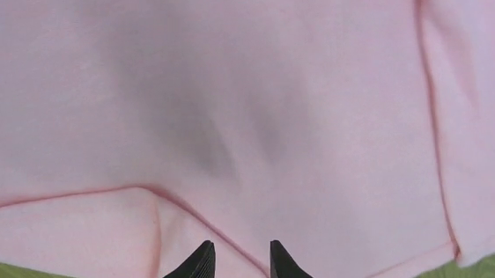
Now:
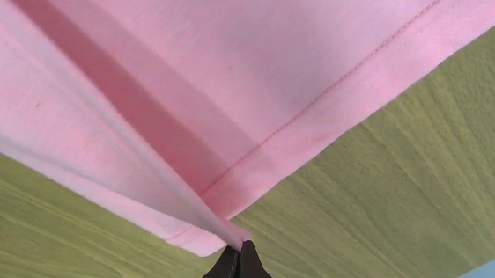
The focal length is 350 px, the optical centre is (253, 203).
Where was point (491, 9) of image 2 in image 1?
[411, 275]
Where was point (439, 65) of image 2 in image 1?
out of view
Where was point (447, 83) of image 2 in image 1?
out of view
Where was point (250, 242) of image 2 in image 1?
on the gripper
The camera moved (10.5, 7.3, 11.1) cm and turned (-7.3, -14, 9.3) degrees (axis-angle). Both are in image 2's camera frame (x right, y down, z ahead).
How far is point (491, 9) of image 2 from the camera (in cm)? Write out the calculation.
In image 1: (411, 275)
Lens distortion: small
Corrected for the turn = (411, 275) rotated by (7.3, 14, -9.3) degrees = (534, 200)
Parallax in y = 200 - 9 = 191 px
Pixels from centre = 200 - 203 = -3 px
Depth = (focal length * move down - pixels from centre * move ahead) / parallax = (350 * 7.3 - (-3) * 11.1) / 191 = (2555 - (-33.3)) / 191 = 2588.3 / 191 = 13.6 cm
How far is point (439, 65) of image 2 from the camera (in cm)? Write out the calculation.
In image 1: out of view, so can't triangulate
Depth by eye ~ 14.5 cm
